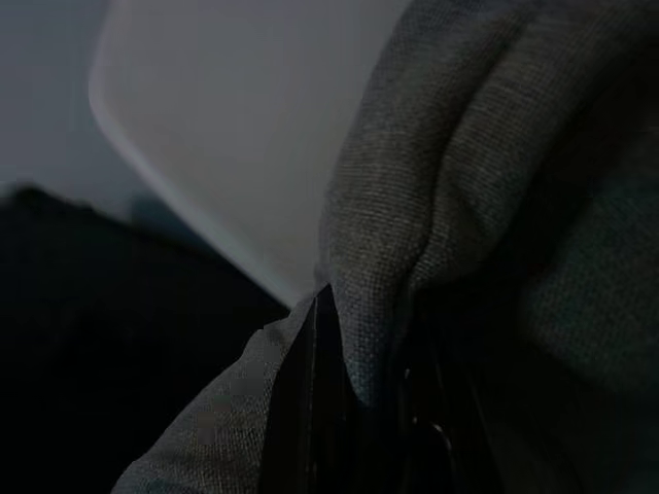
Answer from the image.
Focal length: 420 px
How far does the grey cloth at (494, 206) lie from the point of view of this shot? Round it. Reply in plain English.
The grey cloth at (494, 206) is at a depth of 7 cm.

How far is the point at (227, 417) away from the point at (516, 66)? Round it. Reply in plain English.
The Euclidean distance from the point at (227, 417) to the point at (516, 66) measures 10 cm.

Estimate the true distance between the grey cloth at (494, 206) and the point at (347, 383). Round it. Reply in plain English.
The straight-line distance between the grey cloth at (494, 206) and the point at (347, 383) is 4 cm.

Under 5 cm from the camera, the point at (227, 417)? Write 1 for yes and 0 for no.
0

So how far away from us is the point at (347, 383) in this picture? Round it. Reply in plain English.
The distance between the lens and the point at (347, 383) is 7 cm.

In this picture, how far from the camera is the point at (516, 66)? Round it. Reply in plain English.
The distance between the camera and the point at (516, 66) comes out to 7 cm.

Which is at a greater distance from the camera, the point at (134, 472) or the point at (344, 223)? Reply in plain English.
Of the point at (134, 472) and the point at (344, 223), the more remote from the camera is the point at (134, 472).

